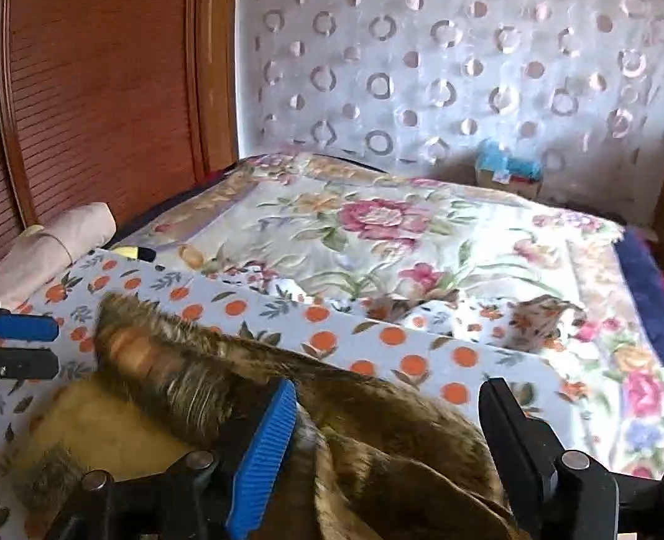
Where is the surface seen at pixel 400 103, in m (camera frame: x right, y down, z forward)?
(0.317, -0.828, 1.776)

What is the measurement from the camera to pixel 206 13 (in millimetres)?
1046

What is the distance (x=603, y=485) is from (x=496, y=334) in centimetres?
66.1

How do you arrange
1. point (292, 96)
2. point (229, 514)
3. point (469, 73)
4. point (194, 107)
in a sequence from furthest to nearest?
1. point (292, 96)
2. point (469, 73)
3. point (194, 107)
4. point (229, 514)

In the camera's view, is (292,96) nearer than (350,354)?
No

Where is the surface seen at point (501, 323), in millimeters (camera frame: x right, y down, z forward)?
(322, 103, 686)

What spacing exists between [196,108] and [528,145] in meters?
1.457

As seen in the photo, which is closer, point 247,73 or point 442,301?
point 442,301

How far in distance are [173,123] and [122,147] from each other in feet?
0.728

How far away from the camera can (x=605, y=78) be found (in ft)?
4.132

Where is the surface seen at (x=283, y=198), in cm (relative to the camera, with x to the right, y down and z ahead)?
(-15.3, -22.0, 117.9)

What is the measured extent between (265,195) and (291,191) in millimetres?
89

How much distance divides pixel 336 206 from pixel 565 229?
27.32 inches

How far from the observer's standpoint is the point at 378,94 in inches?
70.62

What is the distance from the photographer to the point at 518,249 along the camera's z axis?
3.019 ft

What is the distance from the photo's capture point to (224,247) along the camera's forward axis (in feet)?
3.126

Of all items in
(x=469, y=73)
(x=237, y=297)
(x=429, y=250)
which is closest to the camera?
(x=237, y=297)

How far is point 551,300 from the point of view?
0.712 m

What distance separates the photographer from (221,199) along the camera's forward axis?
1137mm

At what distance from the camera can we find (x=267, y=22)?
178.3cm

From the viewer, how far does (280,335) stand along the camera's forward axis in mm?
325

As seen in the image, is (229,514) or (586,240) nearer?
(229,514)

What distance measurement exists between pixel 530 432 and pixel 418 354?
0.742 ft
